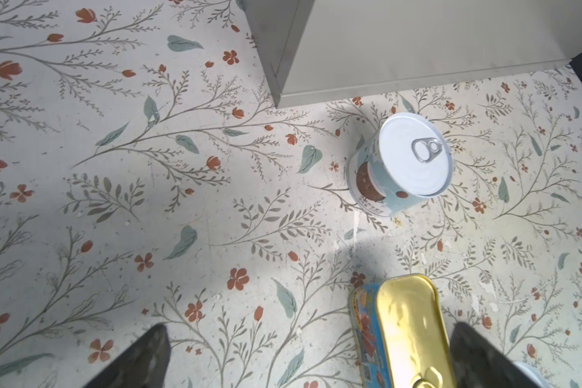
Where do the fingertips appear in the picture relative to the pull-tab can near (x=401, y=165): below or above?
below
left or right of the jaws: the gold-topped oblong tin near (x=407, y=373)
right
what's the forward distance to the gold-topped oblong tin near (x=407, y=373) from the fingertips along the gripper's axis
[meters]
0.054 m
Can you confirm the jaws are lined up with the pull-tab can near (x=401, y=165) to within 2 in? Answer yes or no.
no
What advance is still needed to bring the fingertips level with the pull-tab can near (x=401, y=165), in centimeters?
15.2 cm
